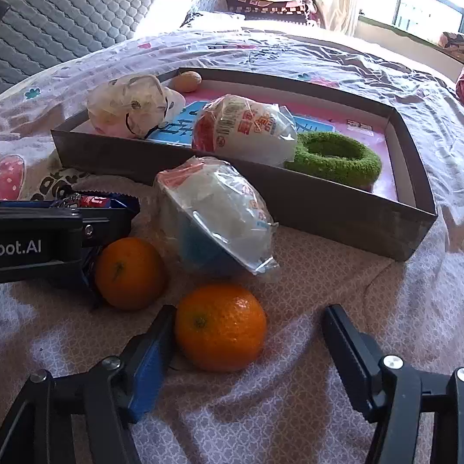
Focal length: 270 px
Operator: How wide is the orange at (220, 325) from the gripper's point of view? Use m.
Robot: 0.037
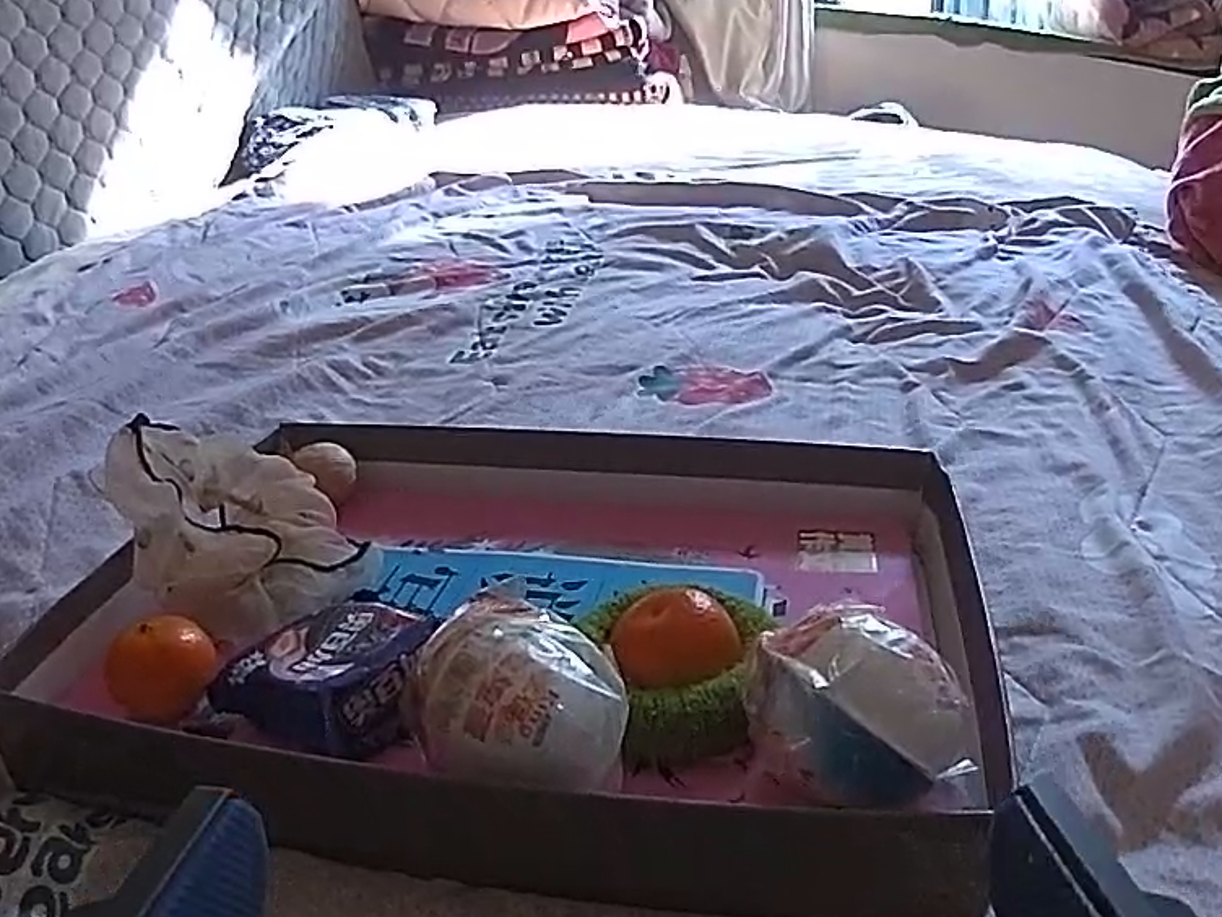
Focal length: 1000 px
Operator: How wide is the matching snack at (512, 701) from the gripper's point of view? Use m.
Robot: 0.056
